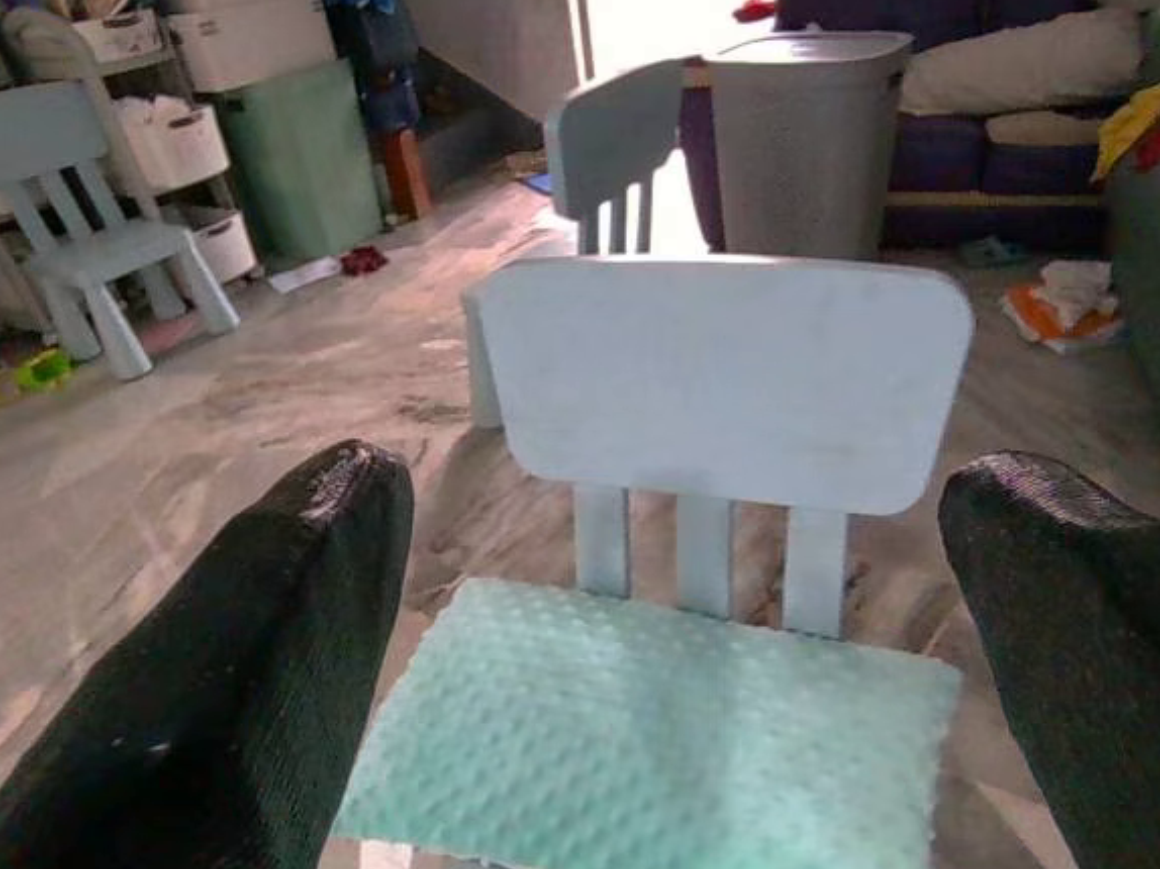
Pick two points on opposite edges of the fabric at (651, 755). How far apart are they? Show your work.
Real size ≈ 39.9 cm
Opposite edges: (385, 703), (928, 811)
Size in pixels = √((928 - 385)² + (811 - 703)²) = 554 px
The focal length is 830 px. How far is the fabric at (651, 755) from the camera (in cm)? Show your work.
Distance from the camera = focal length · real size / size in pixels = 830 · 39.9 / 554 = 59.8 cm
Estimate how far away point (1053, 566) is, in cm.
7.9
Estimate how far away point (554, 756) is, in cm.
57.3
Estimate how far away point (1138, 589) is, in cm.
6.9
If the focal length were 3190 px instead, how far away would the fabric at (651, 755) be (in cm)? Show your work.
Distance from the camera = focal length · real size / size in pixels = 3190 · 39.9 / 554 = 229.7 cm
